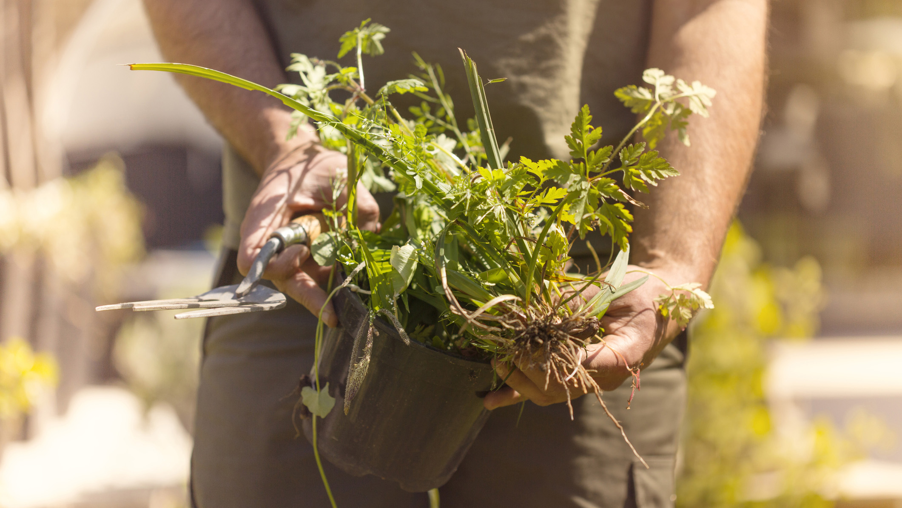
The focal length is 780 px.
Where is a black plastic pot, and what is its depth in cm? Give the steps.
Location: (399, 404)
Edge pixels: (325, 338), (460, 460)
Span in pixels = √((460 - 325)² + (460 - 338)²) = 182 px
Actual span ≈ 15.6 cm
Depth = focal length · actual span / span in pixels = 780 · 15.6 / 182 = 66.9 cm
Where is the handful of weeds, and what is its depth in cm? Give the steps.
Location: (479, 209)
Edge pixels: (132, 65), (709, 300)
Span in pixels = √((709 - 132)² + (300 - 65)²) = 623 px
Actual span ≈ 49.9 cm
Depth = focal length · actual span / span in pixels = 780 · 49.9 / 623 = 62.5 cm
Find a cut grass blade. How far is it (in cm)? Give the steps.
Location: (482, 112)
Edge pixels: (463, 49), (497, 169)
Span in pixels = √((497 - 463)² + (169 - 49)²) = 125 px
Actual span ≈ 9.8 cm
Depth = focal length · actual span / span in pixels = 780 · 9.8 / 125 = 61.2 cm
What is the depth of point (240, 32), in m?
0.837
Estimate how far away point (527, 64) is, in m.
0.850
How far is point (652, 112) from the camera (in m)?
0.662
